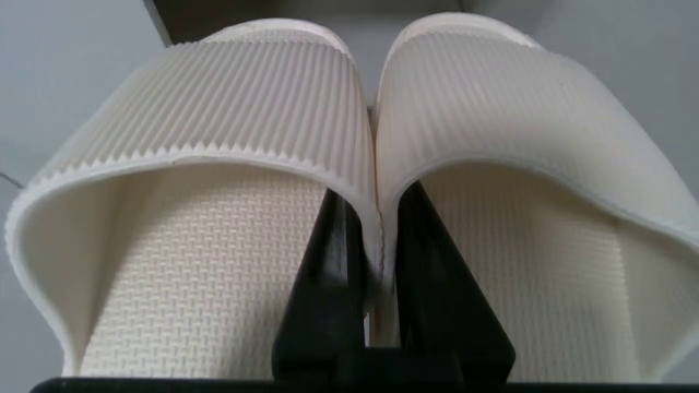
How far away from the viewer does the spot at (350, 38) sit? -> Around 0.450 metres
